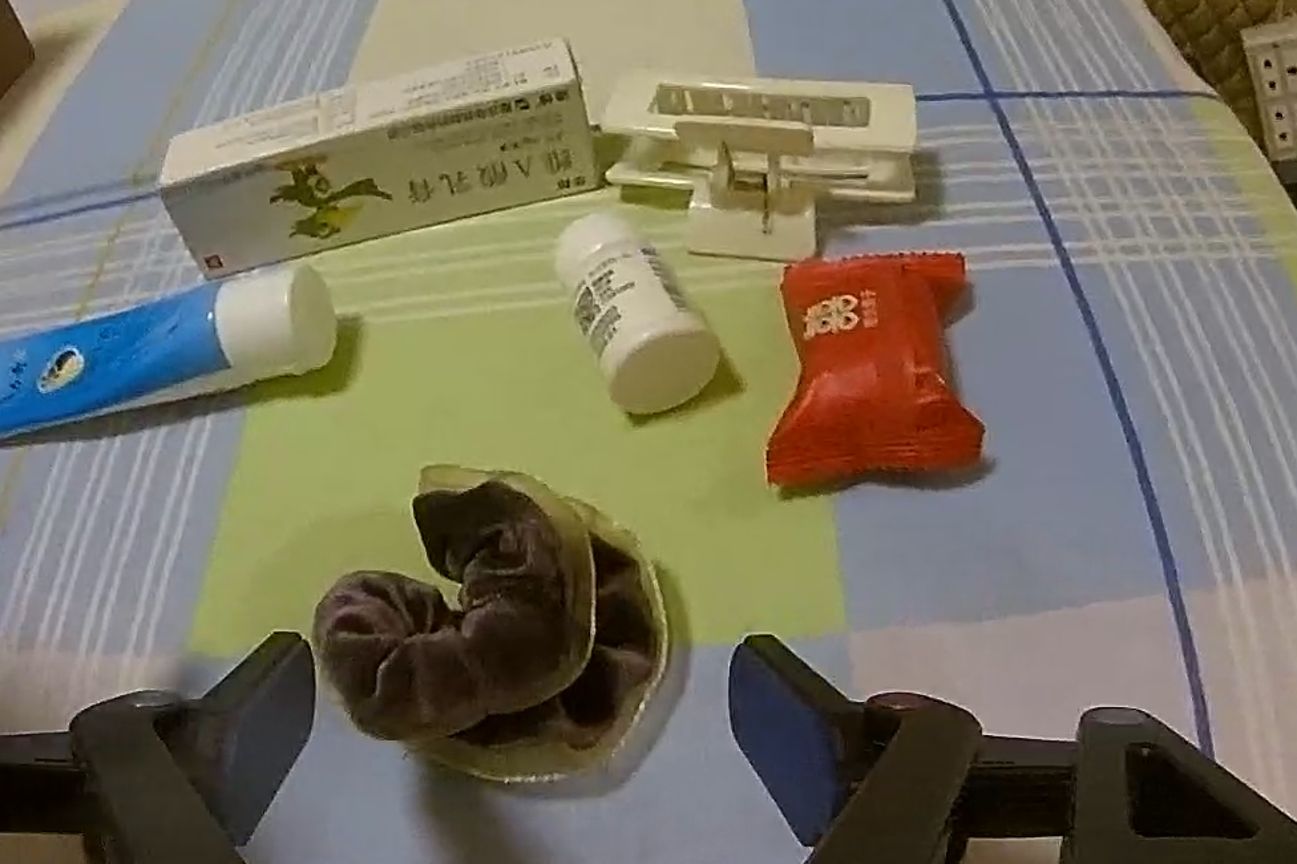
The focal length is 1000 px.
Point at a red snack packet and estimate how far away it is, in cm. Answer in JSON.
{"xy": [879, 368], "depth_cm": 19.6}
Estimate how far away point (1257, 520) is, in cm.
17.6
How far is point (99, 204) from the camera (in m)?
0.33
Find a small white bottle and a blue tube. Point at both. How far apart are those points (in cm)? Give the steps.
Small white bottle: at (639, 328), depth ≈ 21.0 cm
Blue tube: at (141, 362), depth ≈ 24.9 cm
Difference across the image ≈ 12.6 cm
Depth difference = 24.9 - 21.0 = 3.9 cm
Distance = √(difference across the image² + depth difference²) = √(12.6² + 3.9²) = 13.2 cm
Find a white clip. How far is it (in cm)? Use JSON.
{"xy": [759, 149], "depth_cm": 23.6}
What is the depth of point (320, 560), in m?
0.22
